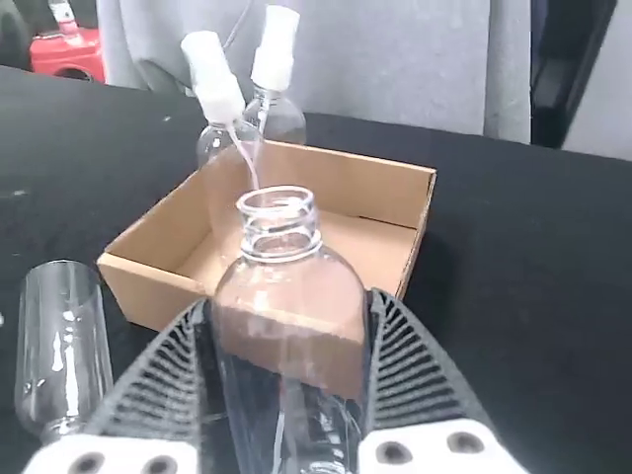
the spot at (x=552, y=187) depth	34.2 centimetres
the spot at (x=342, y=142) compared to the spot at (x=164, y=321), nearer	the spot at (x=164, y=321)
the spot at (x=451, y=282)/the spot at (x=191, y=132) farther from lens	the spot at (x=191, y=132)
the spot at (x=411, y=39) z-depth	44.7 centimetres
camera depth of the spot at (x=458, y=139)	40.1 centimetres
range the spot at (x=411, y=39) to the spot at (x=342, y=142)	13.5 centimetres
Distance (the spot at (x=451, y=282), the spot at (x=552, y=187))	13.2 centimetres
